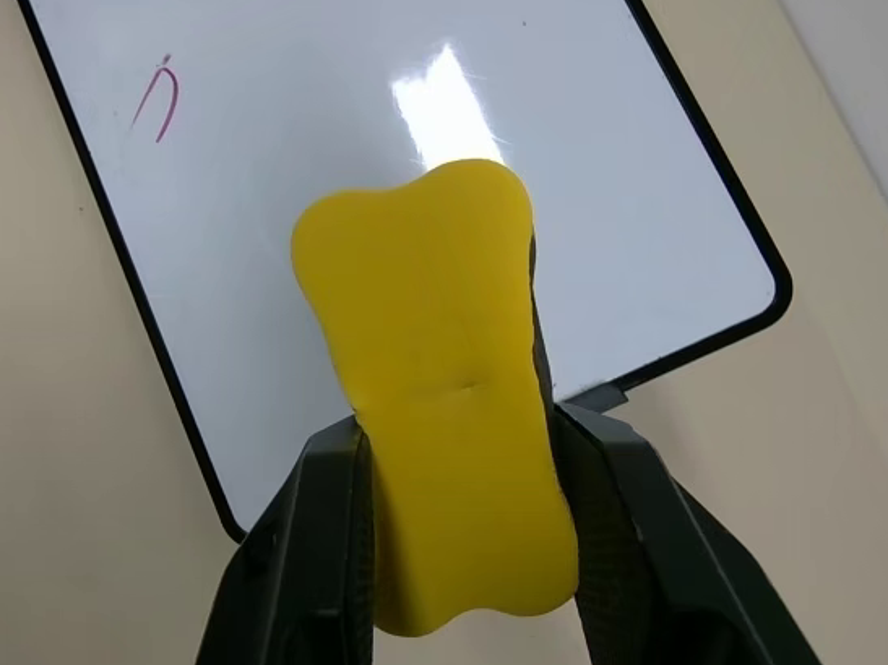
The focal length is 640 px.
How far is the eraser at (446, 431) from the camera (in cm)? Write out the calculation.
Real size ≈ 5.8 cm
Opposite edges: (403, 187), (478, 607)
Apparent size = √((478 - 403)² + (607 - 187)²) = 427 px
Depth = focal length × real size / apparent size = 640 × 5.8 / 427 = 8.7 cm
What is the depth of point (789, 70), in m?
0.322
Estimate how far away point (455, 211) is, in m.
0.089
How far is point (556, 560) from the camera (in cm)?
8.1
